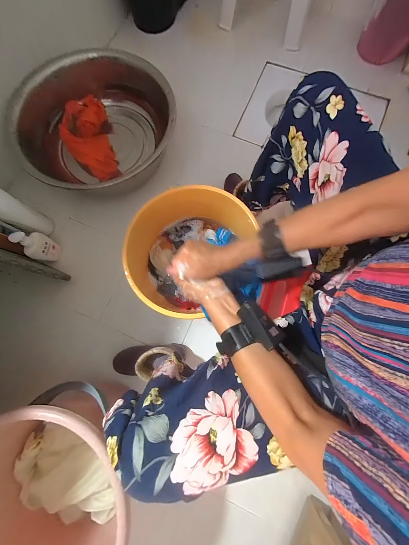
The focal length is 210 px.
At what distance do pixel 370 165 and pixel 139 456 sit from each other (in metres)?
0.56

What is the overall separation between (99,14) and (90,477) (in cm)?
191.1

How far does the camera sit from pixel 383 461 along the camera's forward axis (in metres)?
0.17

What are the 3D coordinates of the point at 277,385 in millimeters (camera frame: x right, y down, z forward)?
(94, 145, 271)

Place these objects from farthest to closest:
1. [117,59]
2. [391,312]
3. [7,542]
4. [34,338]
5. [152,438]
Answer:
[117,59] > [34,338] > [7,542] > [152,438] > [391,312]

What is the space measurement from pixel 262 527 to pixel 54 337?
0.88 metres

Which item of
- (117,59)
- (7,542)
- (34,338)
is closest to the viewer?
(7,542)

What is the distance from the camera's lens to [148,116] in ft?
2.88

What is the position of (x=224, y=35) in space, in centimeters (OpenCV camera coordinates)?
(9.8, -116.8, 103.8)

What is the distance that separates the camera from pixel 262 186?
553 mm

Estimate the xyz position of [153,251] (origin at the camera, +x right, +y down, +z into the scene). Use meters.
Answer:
(-0.145, -0.059, 0.603)

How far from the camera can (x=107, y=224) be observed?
0.82 m

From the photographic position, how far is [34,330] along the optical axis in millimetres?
702

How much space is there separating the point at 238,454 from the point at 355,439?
0.463ft

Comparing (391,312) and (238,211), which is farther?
(238,211)

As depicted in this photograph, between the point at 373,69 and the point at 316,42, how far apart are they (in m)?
0.32

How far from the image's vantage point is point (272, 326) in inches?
11.49

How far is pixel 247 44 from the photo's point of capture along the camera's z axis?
3.452ft

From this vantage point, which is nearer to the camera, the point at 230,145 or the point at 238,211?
the point at 238,211

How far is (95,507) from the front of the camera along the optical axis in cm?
49.1

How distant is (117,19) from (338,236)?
5.237ft

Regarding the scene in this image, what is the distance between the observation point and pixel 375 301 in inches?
10.16

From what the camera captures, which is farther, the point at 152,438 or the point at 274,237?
the point at 274,237
